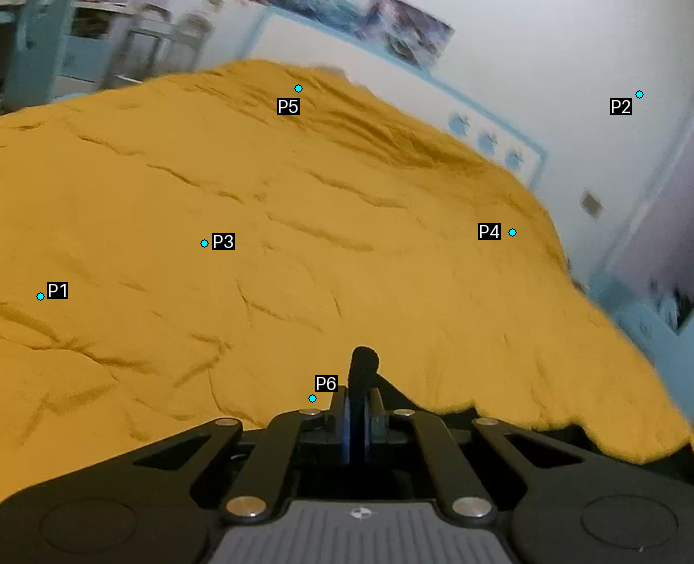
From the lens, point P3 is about 13.3 in away.
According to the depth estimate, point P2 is 52.8 in from the camera.
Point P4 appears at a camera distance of 47.0 in.
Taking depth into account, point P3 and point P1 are 6.7 in apart.
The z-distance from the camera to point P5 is 44.1 in.
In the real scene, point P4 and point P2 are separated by 48.3 in, point to point.
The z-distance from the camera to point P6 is 10.1 in.
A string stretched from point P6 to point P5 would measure 44.1 in.
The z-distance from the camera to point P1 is 7.3 in.
